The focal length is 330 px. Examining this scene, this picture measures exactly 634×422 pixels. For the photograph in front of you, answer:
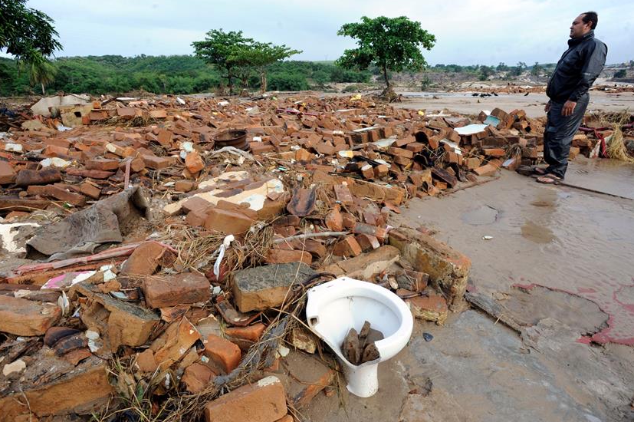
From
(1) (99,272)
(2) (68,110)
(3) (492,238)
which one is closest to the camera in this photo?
(1) (99,272)

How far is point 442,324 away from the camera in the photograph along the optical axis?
2.56 meters

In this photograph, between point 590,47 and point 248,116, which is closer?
point 590,47

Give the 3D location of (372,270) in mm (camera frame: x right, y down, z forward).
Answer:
(490, 526, 2953)

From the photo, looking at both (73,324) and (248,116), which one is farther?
(248,116)

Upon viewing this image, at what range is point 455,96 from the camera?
21198 mm

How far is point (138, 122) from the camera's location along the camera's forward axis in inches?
306

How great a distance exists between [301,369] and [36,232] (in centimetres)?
264

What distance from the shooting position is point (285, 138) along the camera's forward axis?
6.40m

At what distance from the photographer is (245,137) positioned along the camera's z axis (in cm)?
542

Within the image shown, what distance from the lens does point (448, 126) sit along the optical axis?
307 inches

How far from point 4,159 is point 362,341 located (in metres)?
5.37

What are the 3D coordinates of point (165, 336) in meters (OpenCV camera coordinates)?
(-0.90, 0.75, 1.97)

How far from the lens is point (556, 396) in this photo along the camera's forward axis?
6.42 ft

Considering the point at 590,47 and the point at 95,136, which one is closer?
the point at 590,47

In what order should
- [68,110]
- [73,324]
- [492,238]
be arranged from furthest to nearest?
[68,110] → [492,238] → [73,324]

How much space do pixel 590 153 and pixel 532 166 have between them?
5.76 feet

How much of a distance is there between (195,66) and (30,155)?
59.0 metres

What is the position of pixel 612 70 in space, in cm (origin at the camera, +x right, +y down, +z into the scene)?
(4352, -2070, 4920)

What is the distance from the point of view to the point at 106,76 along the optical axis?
3718 cm

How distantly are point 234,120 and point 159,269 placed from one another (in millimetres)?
6979

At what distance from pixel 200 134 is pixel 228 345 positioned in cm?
480

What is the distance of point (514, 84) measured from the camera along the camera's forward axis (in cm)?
3277
